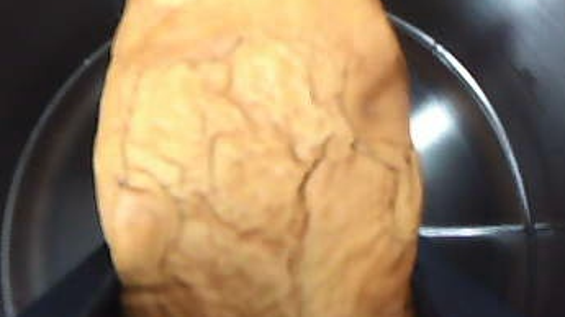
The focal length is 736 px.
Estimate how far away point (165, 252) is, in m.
0.099
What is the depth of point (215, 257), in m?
0.098
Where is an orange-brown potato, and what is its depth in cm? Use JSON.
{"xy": [257, 193], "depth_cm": 9.8}
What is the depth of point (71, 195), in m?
0.171
